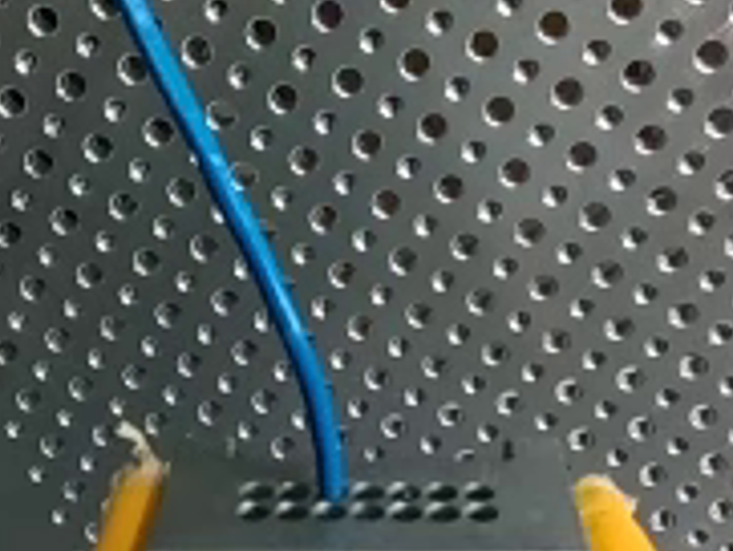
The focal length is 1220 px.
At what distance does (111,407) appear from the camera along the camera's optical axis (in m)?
0.417

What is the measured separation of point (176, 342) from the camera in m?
0.402

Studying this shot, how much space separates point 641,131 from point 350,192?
88 millimetres

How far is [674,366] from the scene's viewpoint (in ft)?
1.291

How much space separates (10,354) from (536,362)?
0.178 meters

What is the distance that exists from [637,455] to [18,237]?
21.7 centimetres

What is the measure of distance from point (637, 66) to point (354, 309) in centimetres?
11.5

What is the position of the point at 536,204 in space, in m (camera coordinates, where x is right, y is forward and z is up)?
(0.051, 0.370, 0.021)

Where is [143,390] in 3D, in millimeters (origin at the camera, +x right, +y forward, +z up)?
(-76, 412, -39)

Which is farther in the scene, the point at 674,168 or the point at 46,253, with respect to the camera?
the point at 46,253

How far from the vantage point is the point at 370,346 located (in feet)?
1.306

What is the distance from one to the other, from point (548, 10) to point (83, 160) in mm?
146

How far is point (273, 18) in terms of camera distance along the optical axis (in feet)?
1.148

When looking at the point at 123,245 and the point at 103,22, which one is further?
the point at 123,245

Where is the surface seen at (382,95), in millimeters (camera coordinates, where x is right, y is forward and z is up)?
(5, 358, 52)

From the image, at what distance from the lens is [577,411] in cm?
40.4

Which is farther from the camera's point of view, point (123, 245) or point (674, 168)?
point (123, 245)

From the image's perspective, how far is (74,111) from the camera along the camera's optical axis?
1.204 feet

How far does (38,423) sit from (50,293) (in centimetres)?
5.3

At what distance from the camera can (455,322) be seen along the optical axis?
0.392 meters

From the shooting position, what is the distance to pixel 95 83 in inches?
14.26
